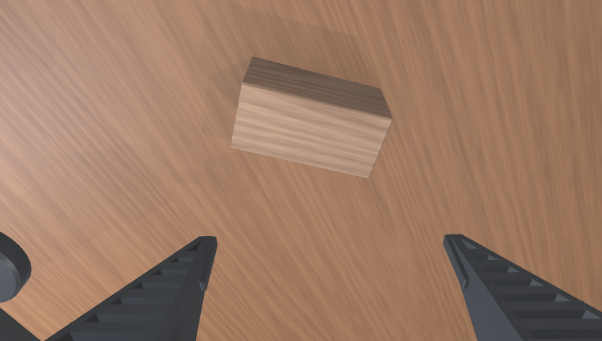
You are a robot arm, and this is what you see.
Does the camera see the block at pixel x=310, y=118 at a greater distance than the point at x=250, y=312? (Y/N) N.
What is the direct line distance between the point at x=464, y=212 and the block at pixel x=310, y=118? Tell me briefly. They're about 184 mm apart.
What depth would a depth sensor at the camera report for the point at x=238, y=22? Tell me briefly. I'd say 275 mm.
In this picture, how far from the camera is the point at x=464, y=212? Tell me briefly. Around 354 mm.
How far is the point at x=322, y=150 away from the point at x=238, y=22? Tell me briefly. They're about 104 mm apart.
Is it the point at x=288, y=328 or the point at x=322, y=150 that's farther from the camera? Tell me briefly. My answer is the point at x=288, y=328.
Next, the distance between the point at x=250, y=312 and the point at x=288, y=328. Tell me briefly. It's about 46 mm.
